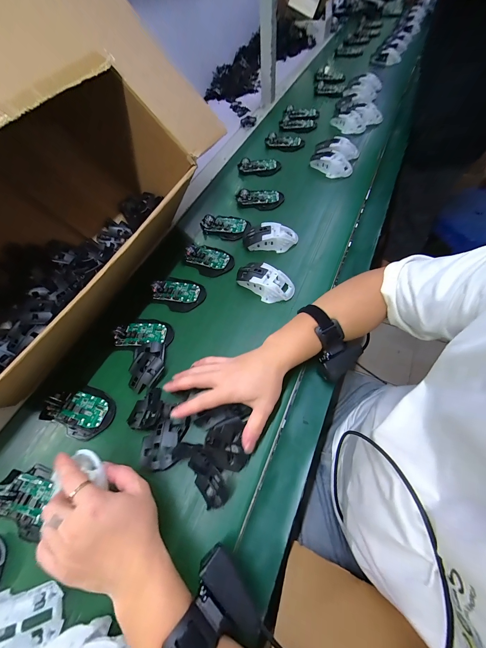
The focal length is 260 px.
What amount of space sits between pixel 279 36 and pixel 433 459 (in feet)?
5.05

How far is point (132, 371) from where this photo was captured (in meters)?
0.42

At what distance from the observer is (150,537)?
0.849 feet

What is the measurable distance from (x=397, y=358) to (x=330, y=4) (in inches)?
63.54

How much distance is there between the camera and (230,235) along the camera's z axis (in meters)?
0.58

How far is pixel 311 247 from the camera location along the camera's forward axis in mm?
555

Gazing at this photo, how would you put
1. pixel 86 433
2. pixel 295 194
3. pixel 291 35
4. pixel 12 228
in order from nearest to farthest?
pixel 86 433 → pixel 12 228 → pixel 295 194 → pixel 291 35

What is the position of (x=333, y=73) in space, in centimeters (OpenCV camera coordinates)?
(32.8, -91.1, 92.9)

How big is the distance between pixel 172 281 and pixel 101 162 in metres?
0.33

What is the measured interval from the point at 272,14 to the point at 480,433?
3.834ft

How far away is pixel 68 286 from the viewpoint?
43.9 cm

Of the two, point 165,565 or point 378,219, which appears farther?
point 378,219

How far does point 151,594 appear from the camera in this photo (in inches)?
9.15

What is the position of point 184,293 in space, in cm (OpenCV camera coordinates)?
(-11.5, -6.0, 50.2)

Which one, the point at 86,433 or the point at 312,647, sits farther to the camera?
the point at 86,433

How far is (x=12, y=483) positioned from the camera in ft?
1.16

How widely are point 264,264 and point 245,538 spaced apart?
1.366ft

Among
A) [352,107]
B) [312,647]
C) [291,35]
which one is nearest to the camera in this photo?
[312,647]

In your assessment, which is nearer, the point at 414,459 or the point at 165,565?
the point at 165,565

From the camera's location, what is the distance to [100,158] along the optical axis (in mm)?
560

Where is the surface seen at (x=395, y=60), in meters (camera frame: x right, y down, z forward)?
(0.547, -0.946, 0.918)

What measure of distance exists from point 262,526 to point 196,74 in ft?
4.78

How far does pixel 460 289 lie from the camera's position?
0.888 ft
